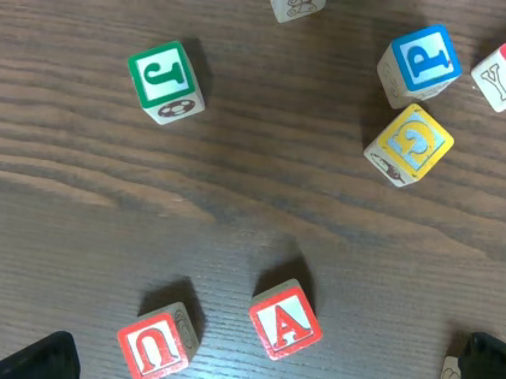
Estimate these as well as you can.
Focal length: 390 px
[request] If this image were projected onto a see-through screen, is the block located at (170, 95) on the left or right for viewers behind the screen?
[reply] right
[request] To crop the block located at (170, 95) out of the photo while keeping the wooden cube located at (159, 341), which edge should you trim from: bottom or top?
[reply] top
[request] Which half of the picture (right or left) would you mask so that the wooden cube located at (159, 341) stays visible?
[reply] right
